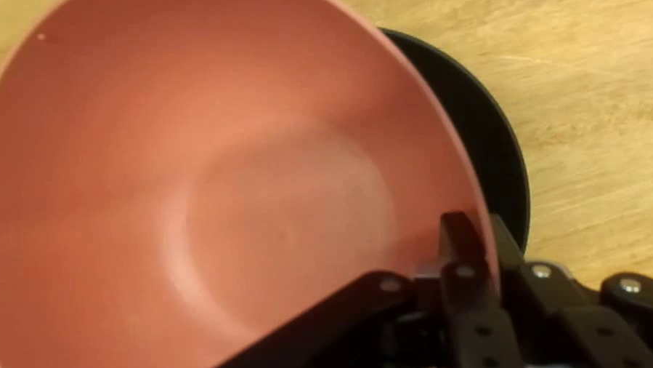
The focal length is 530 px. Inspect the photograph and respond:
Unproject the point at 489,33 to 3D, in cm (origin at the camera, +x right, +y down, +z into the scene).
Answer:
(9.2, -8.4, 29.4)

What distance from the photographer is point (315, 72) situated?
0.629ft

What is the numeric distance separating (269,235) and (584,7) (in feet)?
0.690

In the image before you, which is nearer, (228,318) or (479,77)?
(228,318)

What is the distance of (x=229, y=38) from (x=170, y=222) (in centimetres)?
9.0

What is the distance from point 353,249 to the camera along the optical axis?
0.729 feet

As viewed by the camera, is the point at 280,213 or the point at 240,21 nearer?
the point at 240,21

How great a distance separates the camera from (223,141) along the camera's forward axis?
229 mm

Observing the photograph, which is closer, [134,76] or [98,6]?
[98,6]

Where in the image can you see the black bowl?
(484, 134)

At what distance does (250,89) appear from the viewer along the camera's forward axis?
21.1 cm

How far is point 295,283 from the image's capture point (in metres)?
0.232

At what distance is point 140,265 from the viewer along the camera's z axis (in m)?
0.234

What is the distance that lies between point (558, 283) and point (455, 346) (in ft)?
0.136

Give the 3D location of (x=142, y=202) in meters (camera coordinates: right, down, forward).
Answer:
(-0.077, 0.008, 0.233)

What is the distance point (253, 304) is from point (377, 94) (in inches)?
4.41

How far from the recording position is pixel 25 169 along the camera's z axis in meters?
0.200

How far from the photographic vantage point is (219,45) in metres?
0.194
